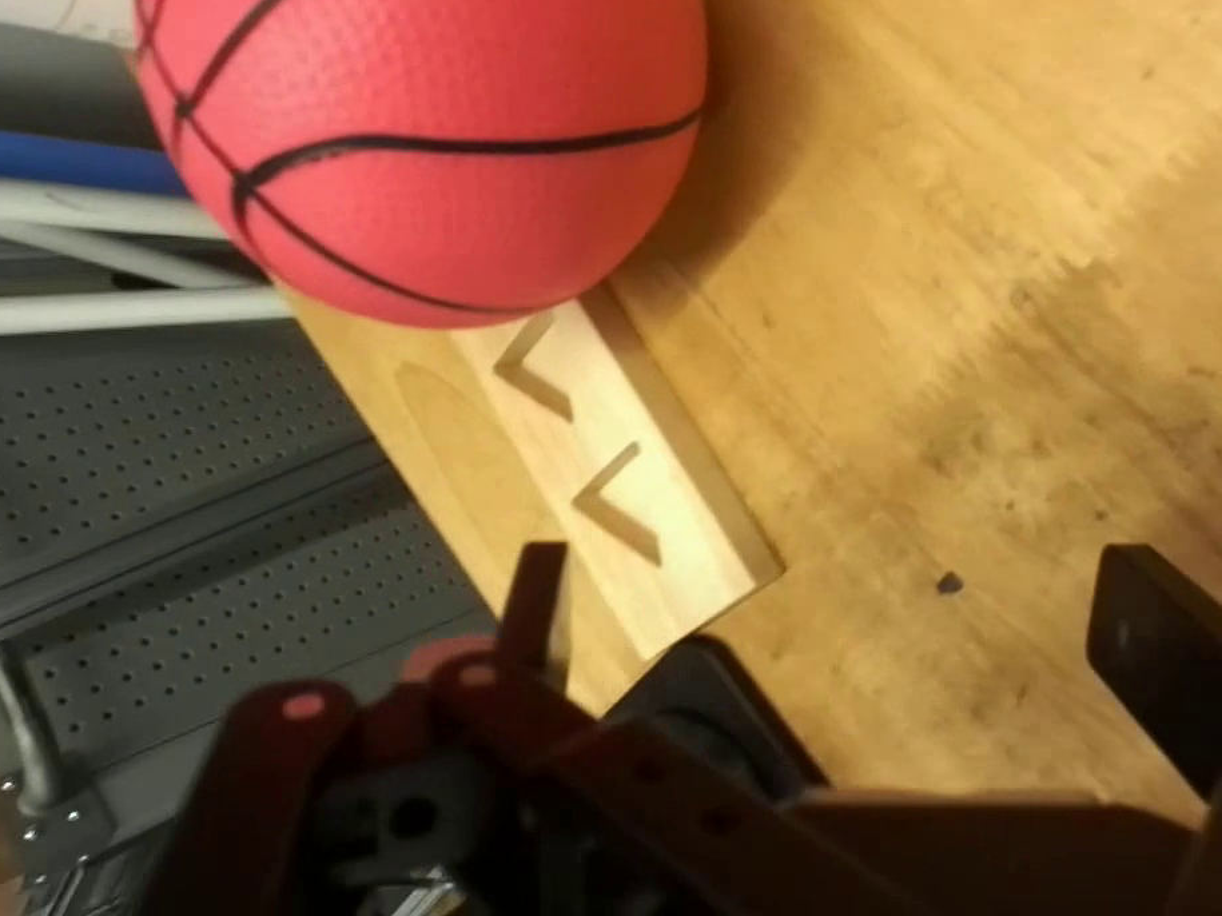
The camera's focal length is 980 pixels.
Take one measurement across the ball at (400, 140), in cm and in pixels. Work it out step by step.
True size ≈ 10.6 cm
Opposite edges: (162, 140), (693, 140)
Size in the image = 693 - 162 = 531 px
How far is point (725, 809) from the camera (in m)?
0.086
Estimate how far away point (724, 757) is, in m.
0.269
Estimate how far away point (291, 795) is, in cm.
9.3
